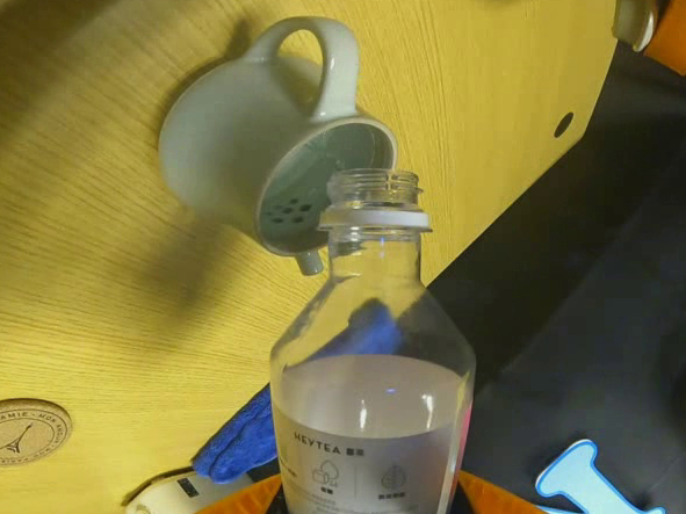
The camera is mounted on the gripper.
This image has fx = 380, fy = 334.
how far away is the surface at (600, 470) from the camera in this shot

34.1 cm or so.

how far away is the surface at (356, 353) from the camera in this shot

8.7 cm or so.

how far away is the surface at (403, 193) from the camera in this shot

9.8 cm or so.

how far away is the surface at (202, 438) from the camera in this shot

37.0 cm or so.

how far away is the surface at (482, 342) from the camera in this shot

47.5 cm or so.

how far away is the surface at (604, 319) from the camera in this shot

43.4 cm or so.

